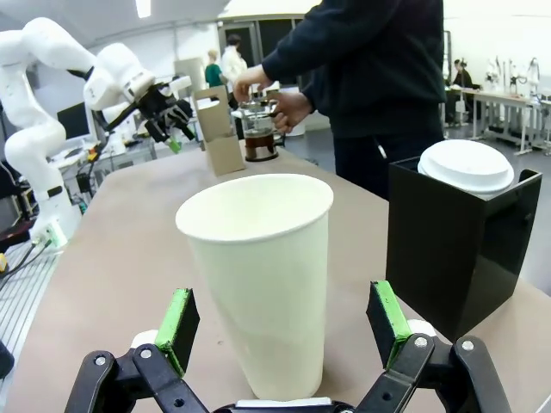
closer one (the cup at (259,275), the point at (470,203)): the cup at (259,275)
measured distance the point at (284,366) to the cup at (259,275): 0.08 meters
sensor-to-point at (33,38) distance: 0.58 meters
viewer distance to the point at (205,359): 0.27 meters
the point at (284,366) or the point at (493,320) farther away: the point at (493,320)
d(the point at (470,203), the point at (239,349)): 0.19 meters
the point at (493,320) to the point at (55,129) straight line: 1.15 meters
